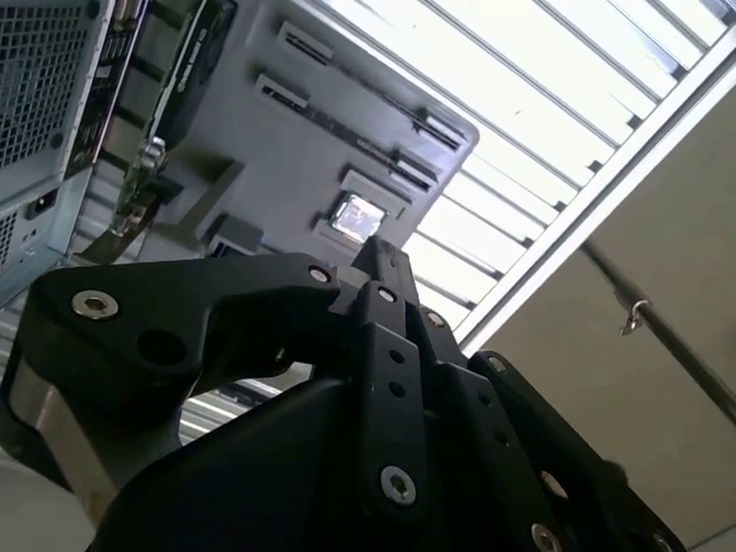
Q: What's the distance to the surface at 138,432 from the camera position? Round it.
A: approx. 3 inches
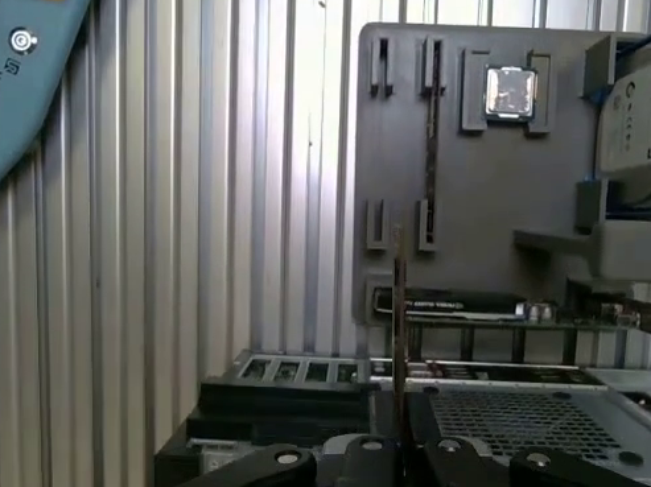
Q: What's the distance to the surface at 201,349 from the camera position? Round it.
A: approx. 15 inches
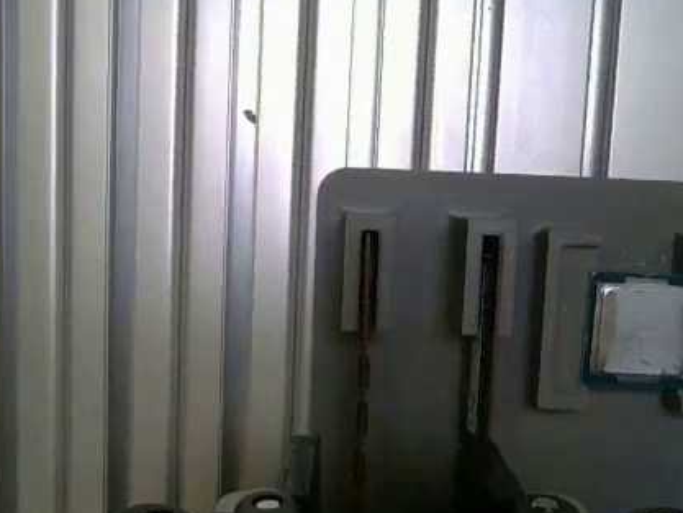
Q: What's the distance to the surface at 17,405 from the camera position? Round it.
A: approx. 9 inches
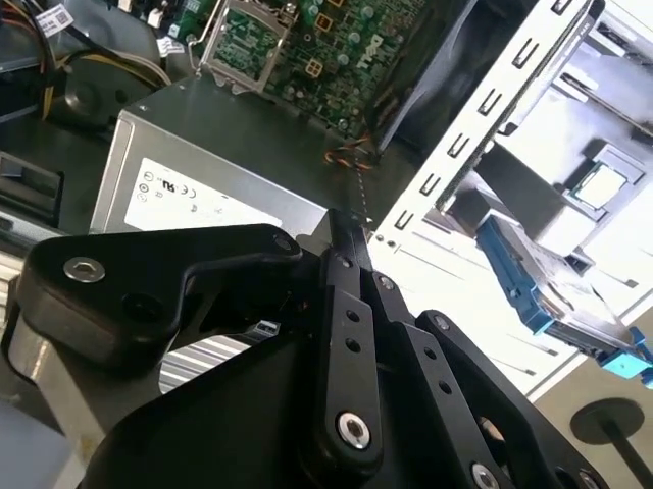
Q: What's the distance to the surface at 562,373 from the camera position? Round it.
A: approx. 20 inches
